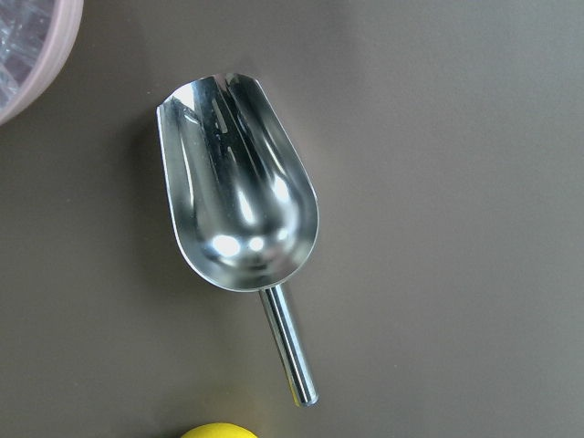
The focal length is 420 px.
depth reading for the steel scoop at pixel (242, 219):
29.9 cm.
camera-to-spot at pixel (113, 81) distance:
28.8 cm.
the spot at pixel (422, 332) z distance from camera:
36.2 cm.
camera-to-spot at pixel (212, 290) distance:
33.7 cm.
depth at the spot at pixel (353, 112):
30.6 cm.
camera-to-spot at pixel (399, 396) distance:
37.9 cm.
the steel scoop at pixel (242, 219) distance from the spot at pixel (353, 112):
11.1 cm.
the spot at pixel (189, 182) distance from lens:
28.4 cm.
